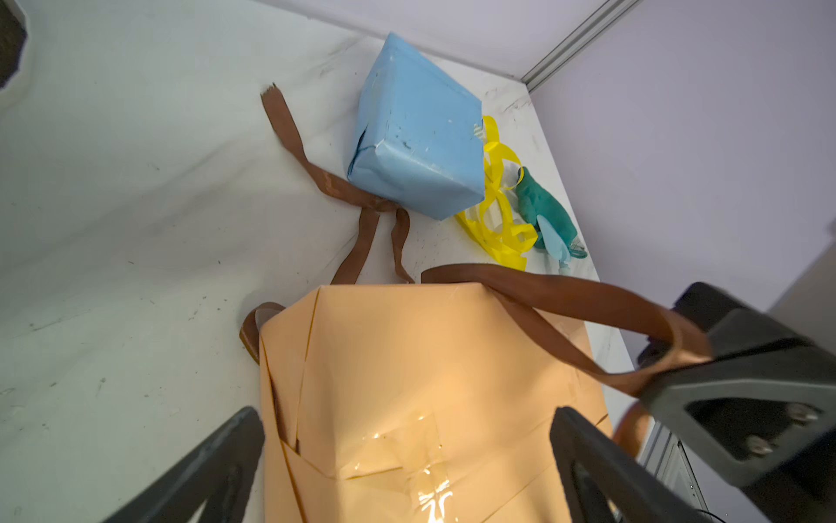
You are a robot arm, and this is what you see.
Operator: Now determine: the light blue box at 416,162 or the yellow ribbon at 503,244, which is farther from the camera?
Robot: The farther one is the yellow ribbon.
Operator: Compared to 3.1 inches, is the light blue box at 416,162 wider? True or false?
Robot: true
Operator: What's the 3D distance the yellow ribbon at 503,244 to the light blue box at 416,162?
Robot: It's about 0.208 metres.
